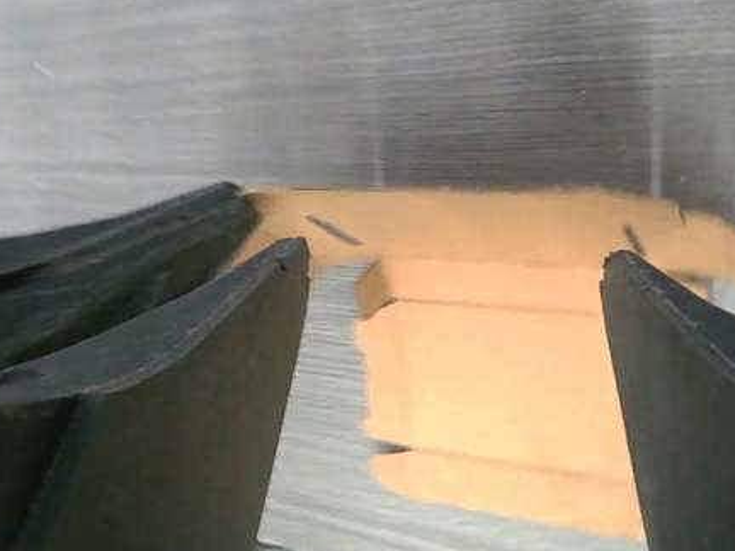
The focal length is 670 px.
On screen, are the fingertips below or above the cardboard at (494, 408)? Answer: above
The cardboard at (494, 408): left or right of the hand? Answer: right
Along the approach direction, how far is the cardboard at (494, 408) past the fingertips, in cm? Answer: 4.0
